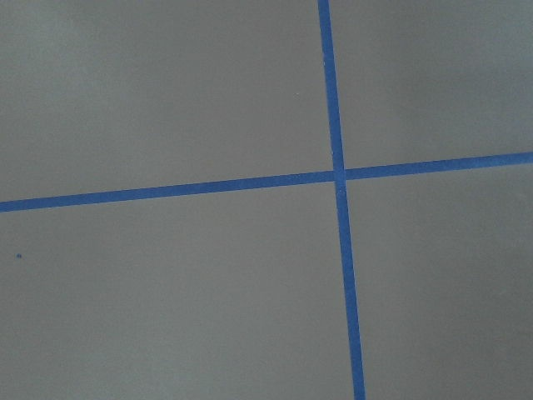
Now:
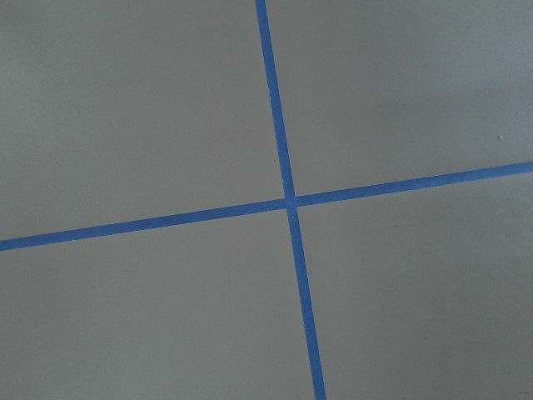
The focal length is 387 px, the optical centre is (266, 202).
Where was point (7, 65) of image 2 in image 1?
[55, 20]
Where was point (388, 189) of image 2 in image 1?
[444, 167]
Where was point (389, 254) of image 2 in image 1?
[440, 235]
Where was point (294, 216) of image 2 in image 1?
[342, 189]
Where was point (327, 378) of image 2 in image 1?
[366, 357]
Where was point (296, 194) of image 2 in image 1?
[346, 167]
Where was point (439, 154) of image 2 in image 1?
[502, 132]
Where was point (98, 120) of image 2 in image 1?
[145, 80]
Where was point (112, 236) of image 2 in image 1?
[155, 199]
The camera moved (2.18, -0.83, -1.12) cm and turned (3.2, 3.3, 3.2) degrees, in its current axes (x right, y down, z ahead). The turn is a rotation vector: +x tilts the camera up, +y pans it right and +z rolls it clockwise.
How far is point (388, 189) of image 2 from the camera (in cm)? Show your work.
Match in image 1: (444, 167)
Lens distortion: small
Without the rotation = (444, 167) rotated by (-3.2, -3.3, -3.2) degrees = (415, 180)
Disparity in x = 415 − 388 = 27 px
Pixels from centre = 415 − 266 = 149 px
Depth = (focal length × move right − pixels from centre × move ahead) ÷ disparity = (387 × 2.18 − 149 × (-1.12)) ÷ 27 = (843.66 − (-166.88)) ÷ 27 = 1010.54 ÷ 27 = 37.4 cm
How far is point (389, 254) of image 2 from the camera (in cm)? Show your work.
Match in image 1: (440, 235)
Lens distortion: small
Without the rotation = (440, 235) rotated by (-3.2, -3.3, -3.2) degrees = (417, 247)
Disparity in x = 417 − 389 = 28 px
Pixels from centre = 417 − 266 = 151 px
Depth = (focal length × move right − pixels from centre × move ahead) ÷ disparity = (387 × 2.18 − 151 × (-1.12)) ÷ 28 = (843.66 − (-169.12)) ÷ 28 = 1012.78 ÷ 28 = 36.2 cm
